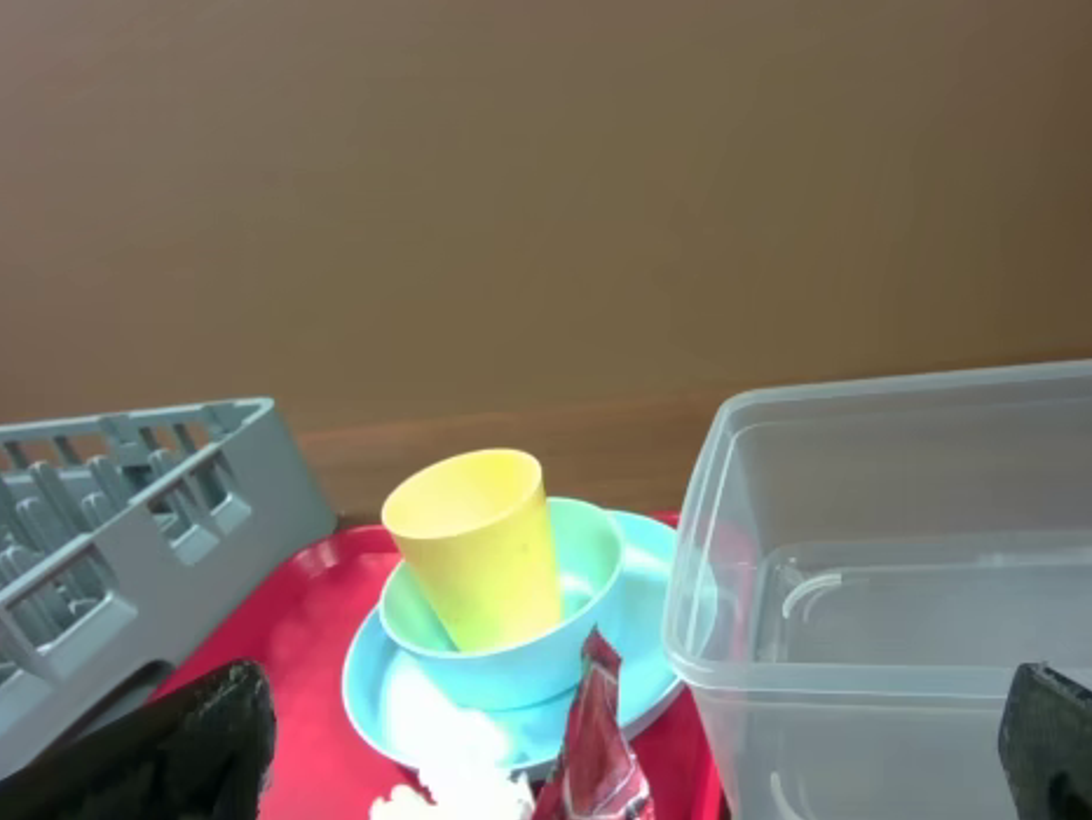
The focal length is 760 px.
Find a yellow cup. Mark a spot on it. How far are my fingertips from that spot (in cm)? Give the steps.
Where the fingertips would meet: at (635, 698), depth ≈ 9.5 cm
Yellow cup: at (490, 610), depth ≈ 34.0 cm
Forward = object depth - fingertip depth = 34.0 - 9.5 = 24.5 cm
Right of the fingertips ≈ -6.5 cm
Down from the fingertips ≈ 5.1 cm
Straight-line distance = √(forward² + right² + down²) = √(24.5² + (-6.5)² + 5.1²) = 25.9 cm
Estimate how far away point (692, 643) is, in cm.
23.0
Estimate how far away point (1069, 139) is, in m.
0.508
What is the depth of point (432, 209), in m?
0.602
